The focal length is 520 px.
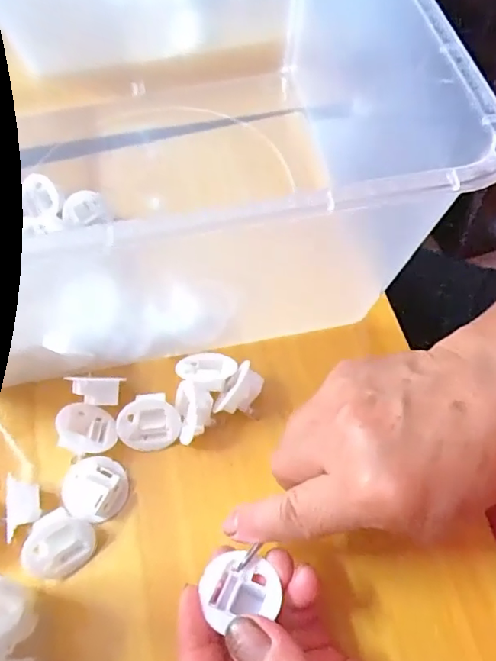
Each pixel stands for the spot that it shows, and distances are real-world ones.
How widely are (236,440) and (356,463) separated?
0.107m

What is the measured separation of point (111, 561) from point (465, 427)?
180mm

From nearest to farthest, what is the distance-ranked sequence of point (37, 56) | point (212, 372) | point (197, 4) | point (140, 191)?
point (212, 372)
point (140, 191)
point (197, 4)
point (37, 56)

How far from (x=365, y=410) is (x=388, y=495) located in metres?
0.033

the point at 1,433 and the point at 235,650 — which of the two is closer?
the point at 235,650

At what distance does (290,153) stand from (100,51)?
11.40 inches

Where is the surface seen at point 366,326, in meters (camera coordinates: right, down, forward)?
(0.071, -0.003, 0.312)

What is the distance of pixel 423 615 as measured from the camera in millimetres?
240

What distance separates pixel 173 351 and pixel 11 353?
97mm

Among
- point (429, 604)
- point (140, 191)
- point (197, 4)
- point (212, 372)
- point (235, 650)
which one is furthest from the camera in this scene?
point (197, 4)

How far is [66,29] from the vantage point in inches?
20.85

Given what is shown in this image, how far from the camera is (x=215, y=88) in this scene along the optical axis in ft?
1.396

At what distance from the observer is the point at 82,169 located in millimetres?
379

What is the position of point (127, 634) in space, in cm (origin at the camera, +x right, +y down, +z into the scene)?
(-5.6, 14.2, 24.4)

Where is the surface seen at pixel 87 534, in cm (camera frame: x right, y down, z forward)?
(-7.9, 10.1, 25.7)

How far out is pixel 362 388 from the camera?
21.2 centimetres

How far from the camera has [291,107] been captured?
0.416 meters

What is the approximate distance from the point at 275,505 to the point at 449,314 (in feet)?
0.568

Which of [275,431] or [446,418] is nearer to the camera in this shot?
[446,418]

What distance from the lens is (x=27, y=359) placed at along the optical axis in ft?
1.010

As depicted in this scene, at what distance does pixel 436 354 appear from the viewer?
0.224 meters

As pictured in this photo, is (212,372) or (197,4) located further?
(197,4)

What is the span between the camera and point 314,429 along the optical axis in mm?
221
